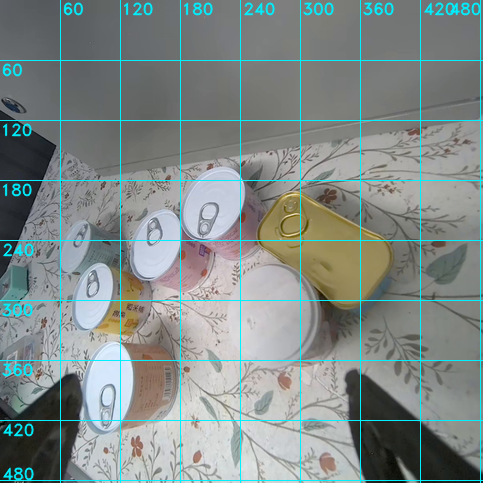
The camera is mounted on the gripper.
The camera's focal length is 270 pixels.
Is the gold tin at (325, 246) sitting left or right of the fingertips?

right

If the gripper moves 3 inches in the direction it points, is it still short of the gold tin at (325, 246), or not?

yes

